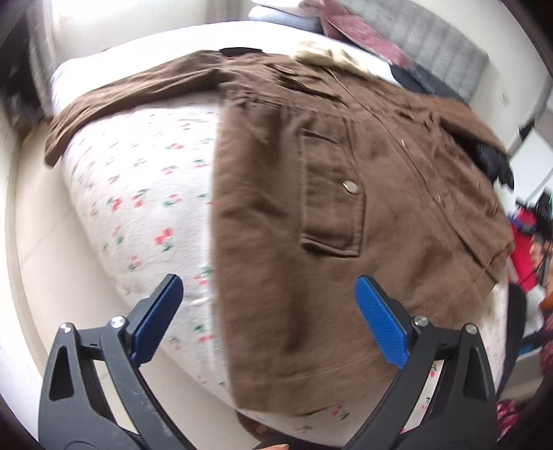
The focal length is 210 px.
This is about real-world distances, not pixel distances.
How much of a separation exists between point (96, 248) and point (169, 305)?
0.372ft

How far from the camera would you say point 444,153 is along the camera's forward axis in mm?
292

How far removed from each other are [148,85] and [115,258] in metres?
0.269

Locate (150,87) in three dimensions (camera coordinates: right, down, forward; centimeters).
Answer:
(-17.8, -20.1, 23.3)

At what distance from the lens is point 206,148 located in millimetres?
196

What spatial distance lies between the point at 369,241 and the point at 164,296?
15.5cm

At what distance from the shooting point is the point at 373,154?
0.775ft

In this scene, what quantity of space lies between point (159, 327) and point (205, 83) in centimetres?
32.7

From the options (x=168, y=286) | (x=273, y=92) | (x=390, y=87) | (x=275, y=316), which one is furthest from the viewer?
(x=390, y=87)

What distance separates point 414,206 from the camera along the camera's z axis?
0.198 meters

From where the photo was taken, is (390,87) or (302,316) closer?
(302,316)

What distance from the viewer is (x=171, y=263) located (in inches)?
5.36

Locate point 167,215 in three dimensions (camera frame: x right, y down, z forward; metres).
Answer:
(-0.079, -0.005, 0.150)

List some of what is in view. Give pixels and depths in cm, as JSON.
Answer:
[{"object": "brown jacket", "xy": [311, 194], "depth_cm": 18.1}, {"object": "cherry-print bedsheet", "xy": [138, 194], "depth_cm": 15.3}]

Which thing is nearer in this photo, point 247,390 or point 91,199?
point 247,390

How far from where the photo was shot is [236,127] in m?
0.202

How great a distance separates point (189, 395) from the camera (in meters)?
0.103

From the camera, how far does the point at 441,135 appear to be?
353 mm
